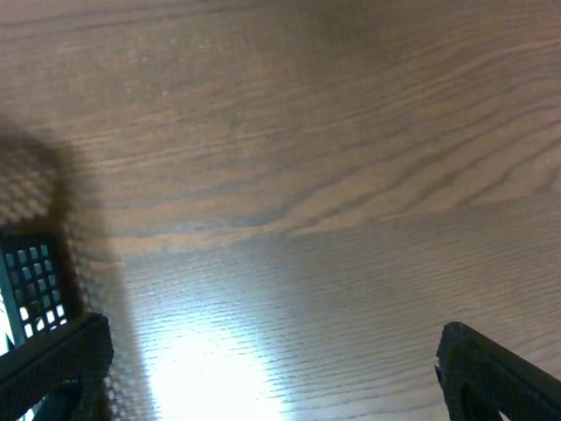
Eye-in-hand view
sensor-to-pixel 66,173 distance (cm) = 31.1
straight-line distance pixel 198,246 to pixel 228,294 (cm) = 4.8
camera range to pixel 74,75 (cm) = 30.7
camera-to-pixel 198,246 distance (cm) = 31.6
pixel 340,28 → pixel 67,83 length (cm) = 23.0
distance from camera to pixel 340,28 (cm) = 30.9
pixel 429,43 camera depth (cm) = 31.1
